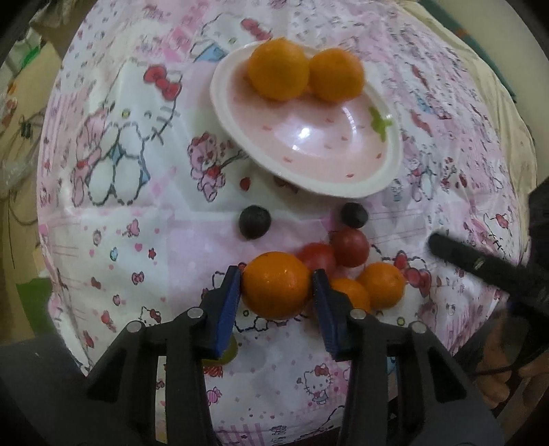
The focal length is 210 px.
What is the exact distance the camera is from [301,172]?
0.16 metres

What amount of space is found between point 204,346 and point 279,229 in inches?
4.25

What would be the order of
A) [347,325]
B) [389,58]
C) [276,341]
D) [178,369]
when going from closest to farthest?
[178,369] → [347,325] → [276,341] → [389,58]

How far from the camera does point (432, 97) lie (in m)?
0.26

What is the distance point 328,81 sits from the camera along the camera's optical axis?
0.17 m

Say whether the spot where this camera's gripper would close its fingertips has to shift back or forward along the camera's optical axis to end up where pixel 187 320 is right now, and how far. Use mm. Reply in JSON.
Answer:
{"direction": "back", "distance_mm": 61}

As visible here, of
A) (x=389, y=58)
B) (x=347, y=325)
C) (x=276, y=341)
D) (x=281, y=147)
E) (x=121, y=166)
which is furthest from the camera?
(x=389, y=58)

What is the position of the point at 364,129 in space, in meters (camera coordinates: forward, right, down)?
(0.205, 0.098, -0.101)

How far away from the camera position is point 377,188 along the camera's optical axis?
0.528 feet

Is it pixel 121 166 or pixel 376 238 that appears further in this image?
pixel 376 238

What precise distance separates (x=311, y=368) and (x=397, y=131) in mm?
245

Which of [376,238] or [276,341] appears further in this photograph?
[376,238]

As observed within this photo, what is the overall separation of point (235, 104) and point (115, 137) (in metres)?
0.10

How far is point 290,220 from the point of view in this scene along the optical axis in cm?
16.4

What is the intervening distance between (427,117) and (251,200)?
306 millimetres

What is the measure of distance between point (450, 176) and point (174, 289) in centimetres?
37.7

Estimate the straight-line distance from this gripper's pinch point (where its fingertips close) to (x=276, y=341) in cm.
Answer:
5.4

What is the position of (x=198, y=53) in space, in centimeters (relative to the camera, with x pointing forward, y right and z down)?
(15.3, -7.8, -16.9)

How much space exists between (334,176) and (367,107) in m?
0.12

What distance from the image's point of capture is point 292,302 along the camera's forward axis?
0.348 ft

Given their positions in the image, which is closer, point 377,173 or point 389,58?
point 377,173

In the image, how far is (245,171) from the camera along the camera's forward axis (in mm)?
156

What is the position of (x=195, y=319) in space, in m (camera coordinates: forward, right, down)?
(0.071, -0.031, 0.038)

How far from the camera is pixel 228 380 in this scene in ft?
0.38

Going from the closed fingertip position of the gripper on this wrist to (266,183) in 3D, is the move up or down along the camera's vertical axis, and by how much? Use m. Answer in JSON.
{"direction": "up", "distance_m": 0.063}

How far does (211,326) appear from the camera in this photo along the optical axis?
7.1cm

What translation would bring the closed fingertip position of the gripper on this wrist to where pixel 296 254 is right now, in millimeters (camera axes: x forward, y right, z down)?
(30, 16, -9)
